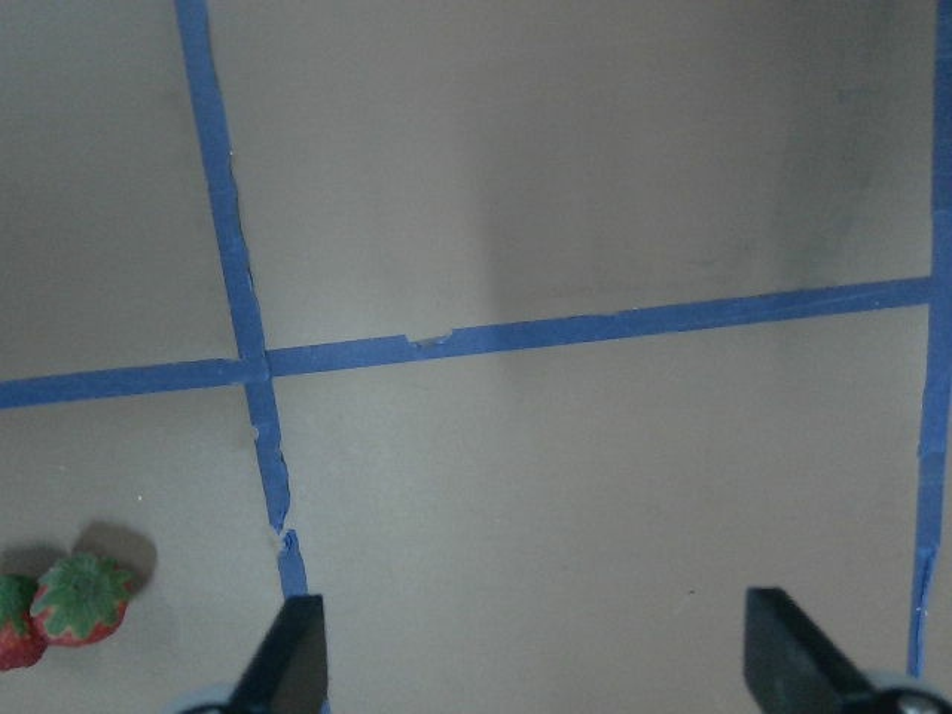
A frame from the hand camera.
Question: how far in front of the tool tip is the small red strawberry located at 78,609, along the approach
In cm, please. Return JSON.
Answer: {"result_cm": 6.9}

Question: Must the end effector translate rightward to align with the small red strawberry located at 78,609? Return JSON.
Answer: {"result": false}

